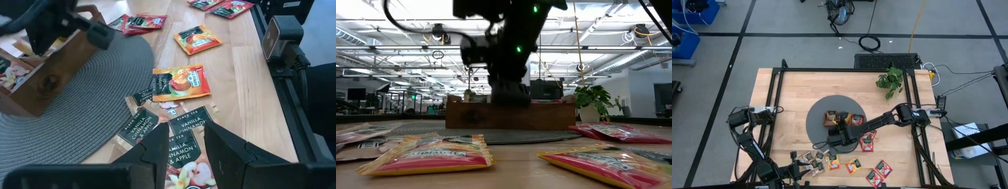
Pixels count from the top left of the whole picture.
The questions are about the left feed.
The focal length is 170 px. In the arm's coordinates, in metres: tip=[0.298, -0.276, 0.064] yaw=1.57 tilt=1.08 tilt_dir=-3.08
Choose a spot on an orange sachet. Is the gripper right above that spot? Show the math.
Orange sachet: at (181, 81)
Spot straight below the gripper: (188, 162)
Error right in the image: about -0.003 m
Error up in the image: about 0.113 m
Image right, in the arm's axes = (cos(yaw), sin(yaw)) = (cos(1.57), sin(1.57)) = (0.001, 1.000)
Image up, in the arm's axes = (-sin(yaw), cos(yaw)) = (-1.000, 0.001)
Move = error right * image right + error up * image up = -0.003 * (0.001, 1.000) + 0.113 * (-1.000, 0.001) = (-0.113, -0.003) m
Target = tip + move = (0.298, -0.276) + (-0.113, -0.003) = (0.185, -0.279) m
Length of the move = sqrt((-0.113)^2 + (-0.003)^2) = 0.113 m
Lined up (within 0.02 m)? 0.113 >= 0.02, so no
